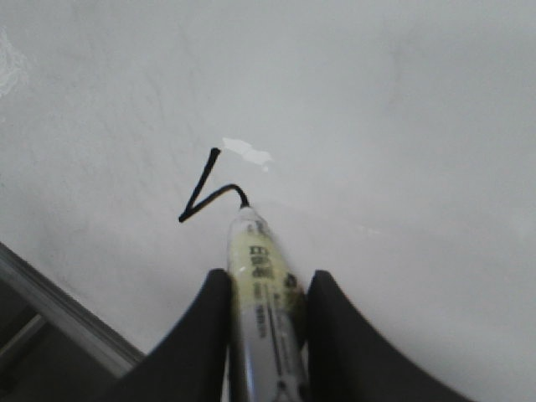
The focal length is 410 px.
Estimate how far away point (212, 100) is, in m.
0.198
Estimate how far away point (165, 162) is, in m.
0.211
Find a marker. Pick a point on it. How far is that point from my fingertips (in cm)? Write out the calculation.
Where the fingertips would meet: at (273, 303), depth ≈ 11.7 cm
Marker: at (266, 372), depth ≈ 7.3 cm
Ahead = object depth − fingertip depth = 7.3 − 11.7 = -4.4 cm
Right of the fingertips ≈ -0.2 cm
Down from the fingertips ≈ 0.0 cm
Straight-line distance = √(ahead² + right² + down²) = √((-4.4)² + (-0.2)² + 0.0²) = 4.4 cm
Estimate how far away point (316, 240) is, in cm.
17.7
